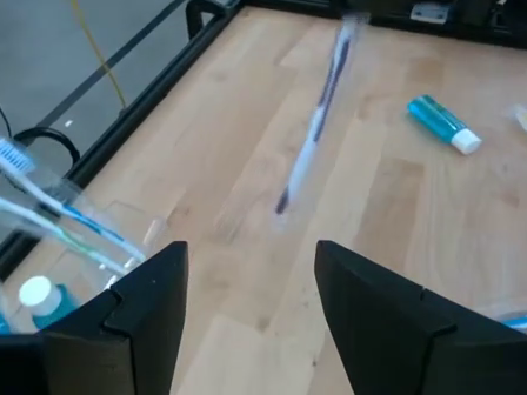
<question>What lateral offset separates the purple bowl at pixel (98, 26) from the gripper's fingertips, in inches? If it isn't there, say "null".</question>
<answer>null</answer>
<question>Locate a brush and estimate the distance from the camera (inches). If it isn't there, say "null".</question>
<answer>(317, 120), 18.4 inches</answer>
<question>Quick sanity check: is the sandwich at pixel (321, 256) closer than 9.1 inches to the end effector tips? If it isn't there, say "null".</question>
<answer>null</answer>
